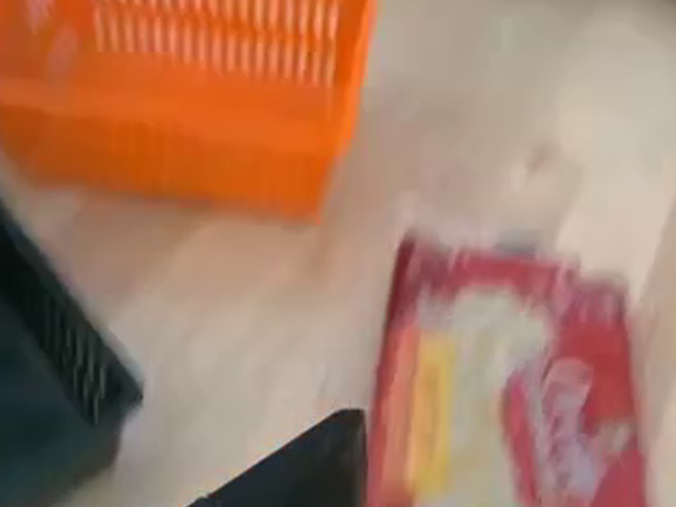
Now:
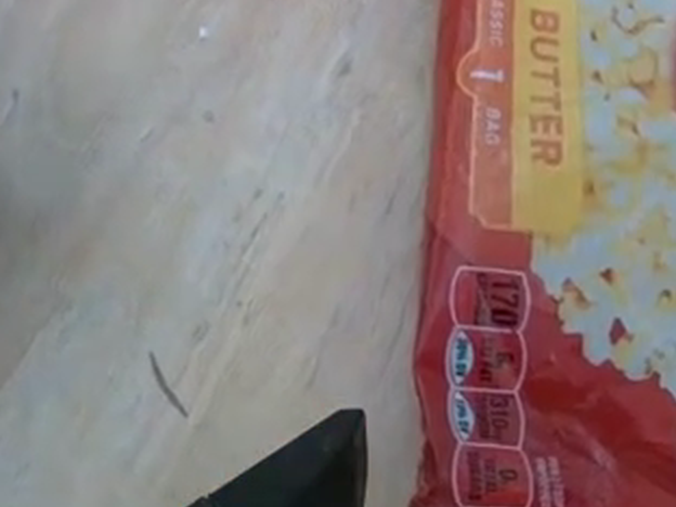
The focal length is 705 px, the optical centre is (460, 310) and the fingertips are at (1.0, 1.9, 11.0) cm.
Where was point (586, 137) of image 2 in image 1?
[448, 445]
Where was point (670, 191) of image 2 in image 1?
[494, 468]
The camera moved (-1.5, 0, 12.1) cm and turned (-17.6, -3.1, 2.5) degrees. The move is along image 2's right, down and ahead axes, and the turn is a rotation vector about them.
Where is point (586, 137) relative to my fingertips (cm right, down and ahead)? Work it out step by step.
Match in image 1: (448, 445)
Lens distortion: small
Without the rotation = (448, 445) rotated by (17.6, 3.1, -2.5) degrees = (487, 226)
Parallax in x = 487 - 586 = -99 px
Pixels from centre = 487 - 460 = 27 px
Depth = (focal length * move right - pixels from centre * move ahead) / parallax = (705 * (-1.5) - 27 * 12.1) / (-99) = (-1057.5 - 326.7) / (-99) = -1384.2 / (-99) = 14.0 cm
Right of the camera = (x - centre x) * depth / focal length = (586 - 460) * 14.0 / 705 = 2.5 cm
Down from the camera = (y - centre y) * depth / focal length = (137 - 310) * 14.0 / 705 = -3.4 cm
From the fingertips = (right, down, depth) - fingertips = (2.5, -3.4, 14.0) - (1.0, 1.9, 11.0) = (1.5, -5.3, 3.0) cm
Is that point where the fingertips would close? no
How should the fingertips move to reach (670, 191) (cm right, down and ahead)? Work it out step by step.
Match in image 1: (494, 468)
Lens distortion: small
Without the rotation = (494, 468) rotated by (17.6, 3.1, -2.5) degrees = (534, 246)
Parallax in x = 534 - 670 = -136 px
Pixels from centre = 534 - 460 = 74 px
Depth = (focal length * move right - pixels from centre * move ahead) / parallax = (705 * (-1.5) - 74 * 12.1) / (-136) = (-1057.5 - 895.4) / (-136) = -1952.9 / (-136) = 14.4 cm
Right of the camera = (x - centre x) * depth / focal length = (670 - 460) * 14.4 / 705 = 4.3 cm
Down from the camera = (y - centre y) * depth / focal length = (191 - 310) * 14.4 / 705 = -2.4 cm
From the fingertips = (right, down, depth) - fingertips = (4.3, -2.4, 14.4) - (1.0, 1.9, 11.0) = (3.3, -4.3, 3.4) cm
Is that point where the fingertips would close? no
